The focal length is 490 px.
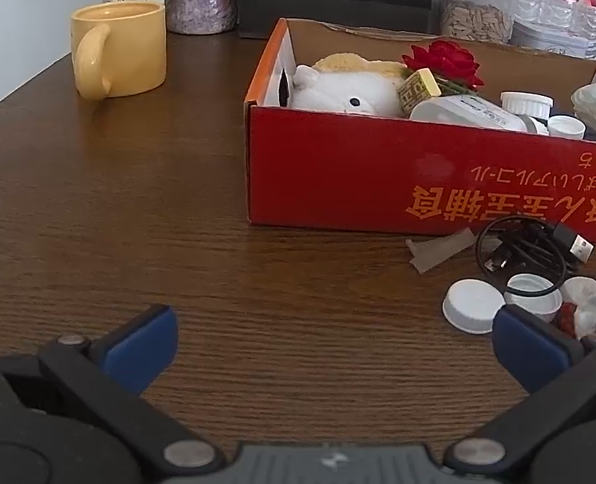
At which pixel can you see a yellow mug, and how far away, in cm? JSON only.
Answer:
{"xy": [121, 47], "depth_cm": 40.0}

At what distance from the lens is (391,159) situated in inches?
9.63

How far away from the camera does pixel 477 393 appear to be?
7.48 inches

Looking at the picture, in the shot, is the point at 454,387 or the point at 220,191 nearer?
the point at 454,387

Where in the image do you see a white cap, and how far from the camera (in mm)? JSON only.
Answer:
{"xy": [471, 305], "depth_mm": 219}

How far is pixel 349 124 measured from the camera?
9.20 inches

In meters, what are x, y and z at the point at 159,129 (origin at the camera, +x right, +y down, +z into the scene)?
(-0.112, -0.088, 0.378)

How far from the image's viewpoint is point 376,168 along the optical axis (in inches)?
9.78

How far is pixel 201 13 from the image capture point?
616 mm

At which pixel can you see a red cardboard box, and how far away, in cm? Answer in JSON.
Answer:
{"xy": [471, 190], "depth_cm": 25.4}

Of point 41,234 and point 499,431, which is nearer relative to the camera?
point 499,431

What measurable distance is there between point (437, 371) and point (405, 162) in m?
0.11

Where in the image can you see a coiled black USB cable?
(531, 249)

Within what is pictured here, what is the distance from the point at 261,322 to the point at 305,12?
0.51 metres

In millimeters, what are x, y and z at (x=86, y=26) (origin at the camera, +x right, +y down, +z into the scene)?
(-193, -186, 383)

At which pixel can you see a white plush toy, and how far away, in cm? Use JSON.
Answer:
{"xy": [349, 90], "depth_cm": 30.6}

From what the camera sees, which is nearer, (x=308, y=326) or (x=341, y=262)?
(x=308, y=326)

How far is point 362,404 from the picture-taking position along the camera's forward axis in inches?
7.35

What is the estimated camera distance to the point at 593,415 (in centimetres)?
7.2

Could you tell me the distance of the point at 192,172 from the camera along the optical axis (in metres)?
0.32

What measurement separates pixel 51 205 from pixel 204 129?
0.469ft

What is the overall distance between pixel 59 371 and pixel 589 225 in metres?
0.29
